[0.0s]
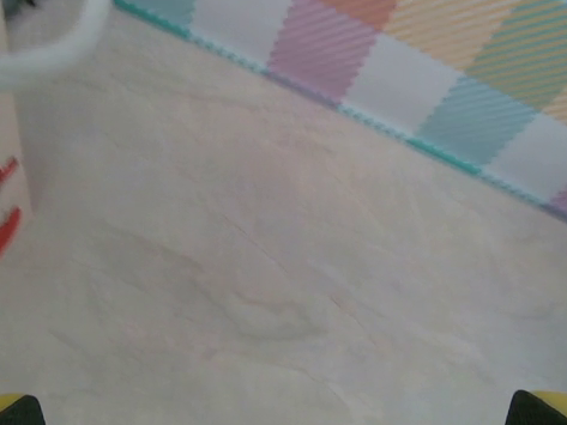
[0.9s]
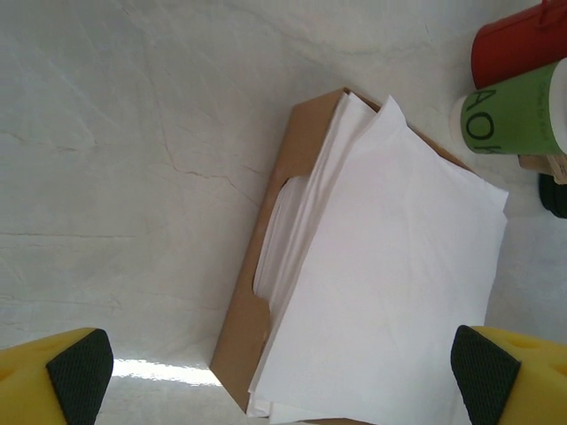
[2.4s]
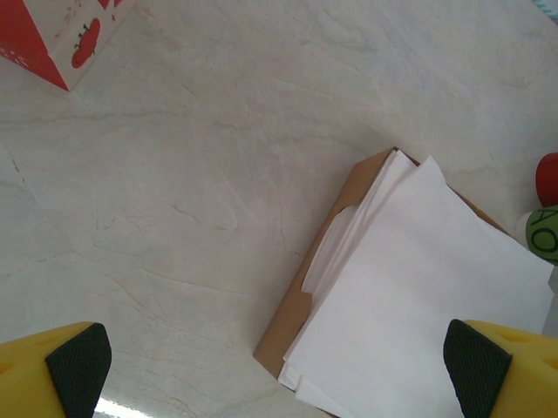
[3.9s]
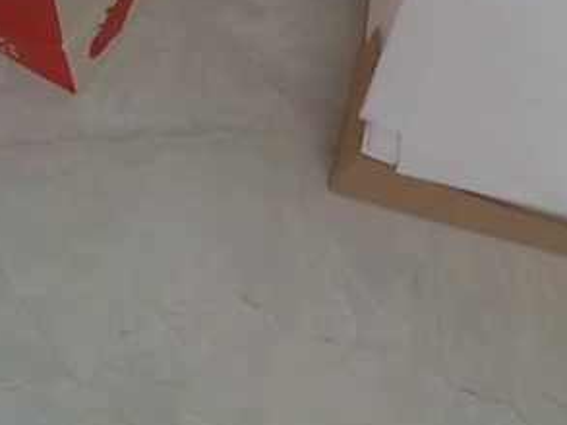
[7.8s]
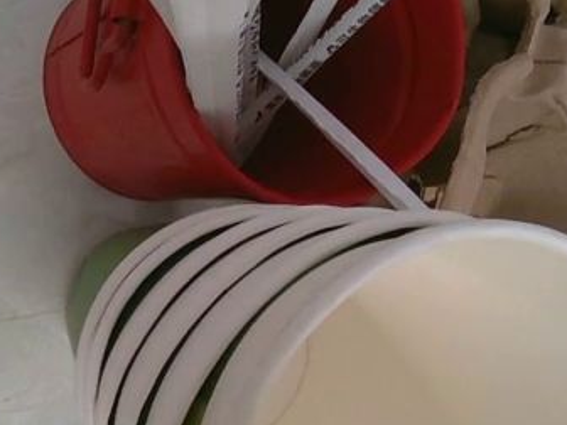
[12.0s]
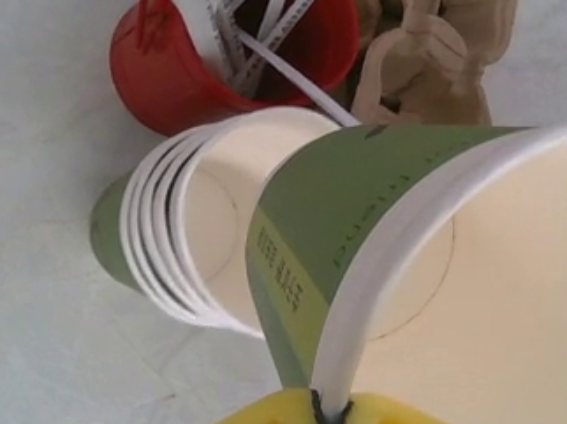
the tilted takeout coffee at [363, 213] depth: 4.0 inches
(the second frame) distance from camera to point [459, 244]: 11.0 inches
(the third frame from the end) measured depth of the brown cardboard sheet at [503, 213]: 13.0 inches
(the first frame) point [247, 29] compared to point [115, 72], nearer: point [115, 72]
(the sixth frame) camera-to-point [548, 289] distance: 6.2 inches
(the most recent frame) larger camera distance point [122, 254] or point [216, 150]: point [122, 254]
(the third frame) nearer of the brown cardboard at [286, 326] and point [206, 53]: the brown cardboard at [286, 326]
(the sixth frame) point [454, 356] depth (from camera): 6.7 inches
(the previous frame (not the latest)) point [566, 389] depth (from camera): 5.1 inches
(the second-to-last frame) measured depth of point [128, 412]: 4.3 inches
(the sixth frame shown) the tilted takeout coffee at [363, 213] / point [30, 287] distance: 12.6 inches
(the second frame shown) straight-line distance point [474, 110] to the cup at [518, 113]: 1.8 inches
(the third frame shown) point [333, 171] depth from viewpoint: 12.9 inches
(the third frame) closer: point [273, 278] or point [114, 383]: point [114, 383]
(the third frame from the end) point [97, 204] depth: 13.5 inches
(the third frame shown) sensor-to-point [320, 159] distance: 12.8 inches
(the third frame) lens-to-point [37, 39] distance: 7.9 inches
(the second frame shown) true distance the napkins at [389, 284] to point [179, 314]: 5.7 inches
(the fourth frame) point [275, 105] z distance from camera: 14.4 inches
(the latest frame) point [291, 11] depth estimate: 14.0 inches
